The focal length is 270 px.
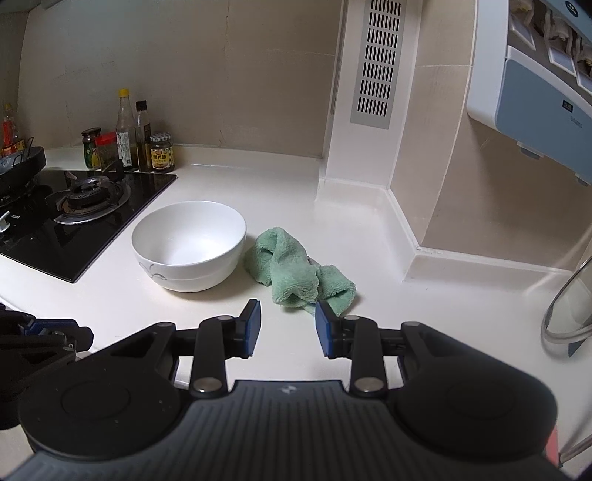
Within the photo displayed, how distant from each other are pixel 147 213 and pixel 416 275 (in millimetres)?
504

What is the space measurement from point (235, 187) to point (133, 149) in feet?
1.070

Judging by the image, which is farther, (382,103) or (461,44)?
(382,103)

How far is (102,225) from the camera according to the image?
17.51 inches

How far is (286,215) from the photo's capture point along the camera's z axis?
54.3cm

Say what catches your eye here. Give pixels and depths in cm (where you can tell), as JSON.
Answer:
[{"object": "glass lid", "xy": [570, 307]}, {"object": "wall corner column", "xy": [364, 151], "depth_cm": 53.8}]

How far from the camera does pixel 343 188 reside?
0.580m

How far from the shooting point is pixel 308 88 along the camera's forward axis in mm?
605

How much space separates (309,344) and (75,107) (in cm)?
99.1

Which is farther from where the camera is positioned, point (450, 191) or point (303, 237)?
point (303, 237)

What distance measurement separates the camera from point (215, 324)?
90 mm

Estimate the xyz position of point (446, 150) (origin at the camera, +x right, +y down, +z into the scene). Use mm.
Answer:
(214, -119, 316)

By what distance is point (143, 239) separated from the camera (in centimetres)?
34.7

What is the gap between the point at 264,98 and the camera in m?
0.629

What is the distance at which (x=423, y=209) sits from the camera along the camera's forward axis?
38.4 cm

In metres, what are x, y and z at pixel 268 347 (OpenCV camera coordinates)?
(-0.022, 0.122, 0.292)

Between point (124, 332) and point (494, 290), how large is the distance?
587mm

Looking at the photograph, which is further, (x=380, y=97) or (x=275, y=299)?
(x=380, y=97)
